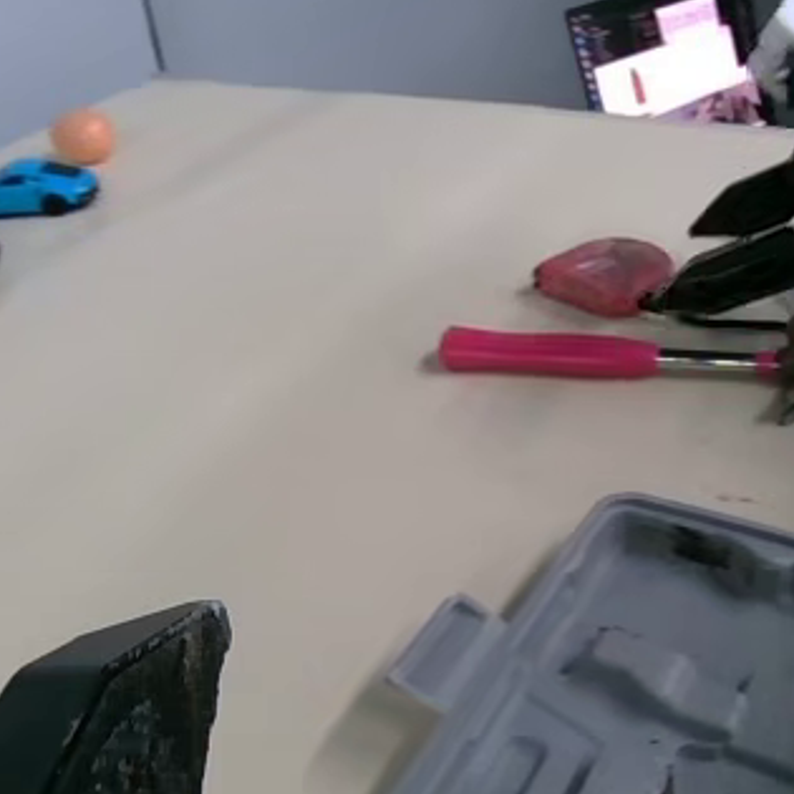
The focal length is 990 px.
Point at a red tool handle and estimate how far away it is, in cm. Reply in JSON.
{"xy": [472, 349], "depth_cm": 45.2}
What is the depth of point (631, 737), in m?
0.28
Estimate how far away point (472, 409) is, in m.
0.43
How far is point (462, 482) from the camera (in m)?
0.39
